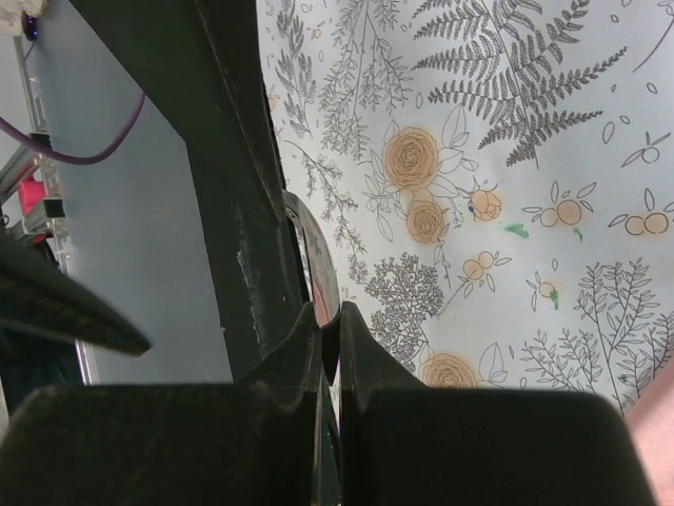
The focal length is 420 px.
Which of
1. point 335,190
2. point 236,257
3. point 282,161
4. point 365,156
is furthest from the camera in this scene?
point 236,257

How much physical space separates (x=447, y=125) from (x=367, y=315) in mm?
141

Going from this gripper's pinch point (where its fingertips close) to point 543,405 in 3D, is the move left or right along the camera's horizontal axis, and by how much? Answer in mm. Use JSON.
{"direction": "right", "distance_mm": 18}

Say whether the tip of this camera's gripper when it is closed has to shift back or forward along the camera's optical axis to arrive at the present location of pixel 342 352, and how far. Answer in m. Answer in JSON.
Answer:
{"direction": "back", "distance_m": 0.053}

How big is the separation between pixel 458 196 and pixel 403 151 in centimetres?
4.8

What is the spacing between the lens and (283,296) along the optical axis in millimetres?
358

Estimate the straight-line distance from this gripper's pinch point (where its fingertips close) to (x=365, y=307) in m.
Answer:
0.157

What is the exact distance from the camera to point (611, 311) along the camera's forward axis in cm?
20.6

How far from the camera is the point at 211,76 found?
75 millimetres

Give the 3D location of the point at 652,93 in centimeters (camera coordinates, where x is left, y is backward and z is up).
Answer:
(-14.3, -18.6, 7.4)

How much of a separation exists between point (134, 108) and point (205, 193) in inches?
6.77

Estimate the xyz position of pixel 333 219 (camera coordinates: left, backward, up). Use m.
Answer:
(0.003, -0.312, 0.028)

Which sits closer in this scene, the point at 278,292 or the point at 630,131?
the point at 630,131

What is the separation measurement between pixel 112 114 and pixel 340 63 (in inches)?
14.61

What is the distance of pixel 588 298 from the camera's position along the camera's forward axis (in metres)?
0.212

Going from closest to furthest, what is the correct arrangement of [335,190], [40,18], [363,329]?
[363,329], [335,190], [40,18]

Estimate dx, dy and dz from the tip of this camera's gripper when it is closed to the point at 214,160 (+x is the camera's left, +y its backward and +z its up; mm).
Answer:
(30, 42, 44)

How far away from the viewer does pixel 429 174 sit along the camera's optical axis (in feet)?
0.849

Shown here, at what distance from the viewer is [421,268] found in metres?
0.271

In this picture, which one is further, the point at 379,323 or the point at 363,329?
the point at 379,323

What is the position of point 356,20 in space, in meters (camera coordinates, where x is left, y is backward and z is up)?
(-0.013, -0.277, 0.160)

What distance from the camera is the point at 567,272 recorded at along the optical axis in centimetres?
21.7

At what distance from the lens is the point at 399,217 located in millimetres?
277

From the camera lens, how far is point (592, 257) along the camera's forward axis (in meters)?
0.209

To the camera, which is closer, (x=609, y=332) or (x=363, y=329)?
(x=363, y=329)

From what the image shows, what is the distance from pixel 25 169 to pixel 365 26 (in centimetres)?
71.8
